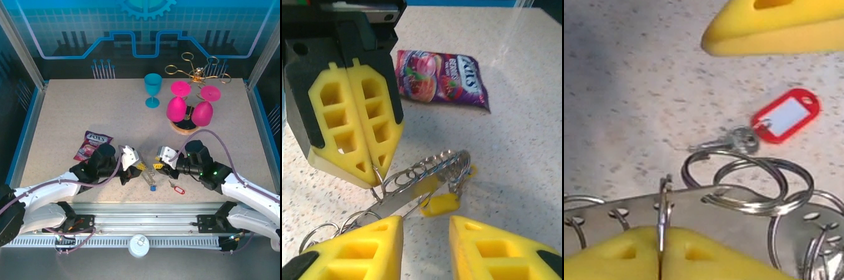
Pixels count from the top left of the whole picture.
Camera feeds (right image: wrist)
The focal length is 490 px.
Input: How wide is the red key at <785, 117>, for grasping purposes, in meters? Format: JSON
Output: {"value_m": 0.022}
